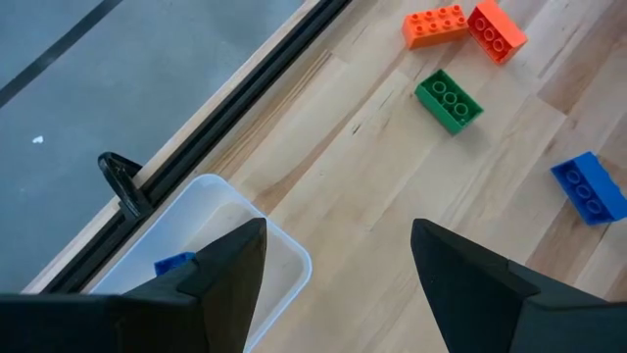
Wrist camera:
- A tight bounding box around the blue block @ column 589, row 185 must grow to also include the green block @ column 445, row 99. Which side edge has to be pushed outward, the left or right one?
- Left.
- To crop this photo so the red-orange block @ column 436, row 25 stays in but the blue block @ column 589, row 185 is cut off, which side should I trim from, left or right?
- Right.
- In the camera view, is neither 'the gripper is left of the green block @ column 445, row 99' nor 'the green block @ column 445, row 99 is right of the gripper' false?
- Yes.
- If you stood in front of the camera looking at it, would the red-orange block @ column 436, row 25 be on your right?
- No.
